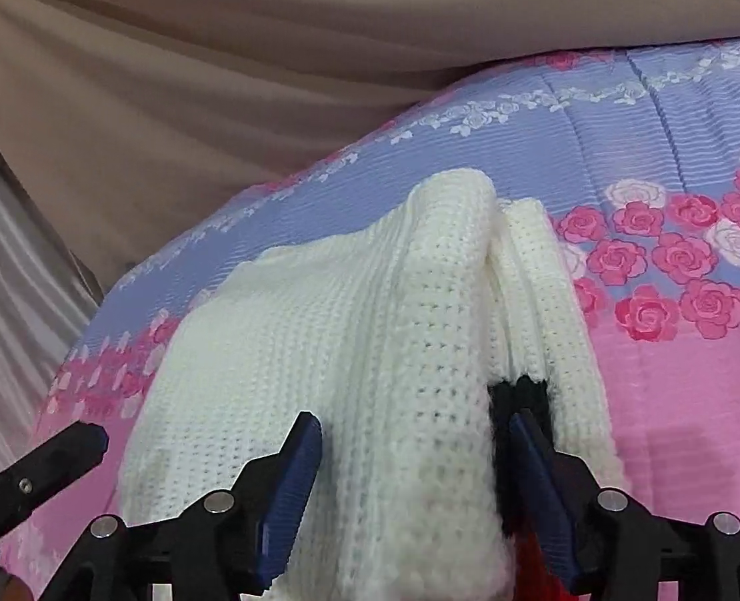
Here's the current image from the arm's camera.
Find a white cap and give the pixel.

not in this picture

I want to know how far the sweater at (385, 378) is from the camera. I need it in cm. Roughly is fine. Spell it out.

eleven centimetres

